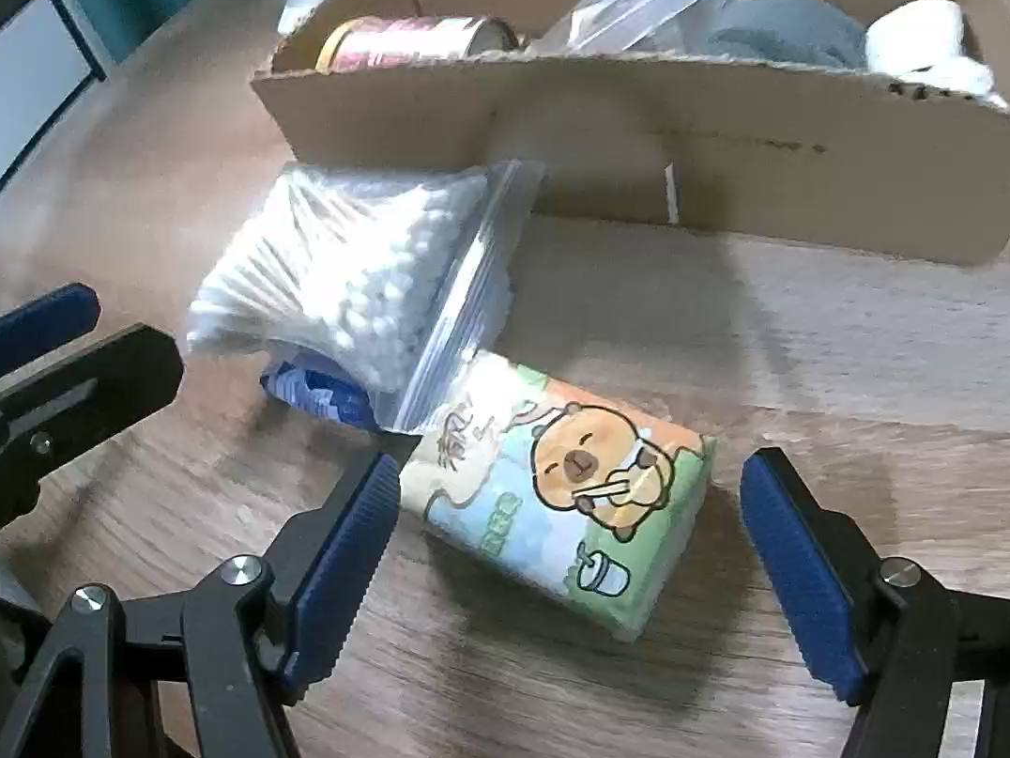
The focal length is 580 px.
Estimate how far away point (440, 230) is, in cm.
14.8
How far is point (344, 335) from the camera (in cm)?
13.0
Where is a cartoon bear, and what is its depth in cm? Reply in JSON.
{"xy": [595, 463], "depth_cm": 11.5}
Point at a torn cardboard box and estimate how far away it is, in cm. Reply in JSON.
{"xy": [720, 145], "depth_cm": 14.5}
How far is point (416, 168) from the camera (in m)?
0.188
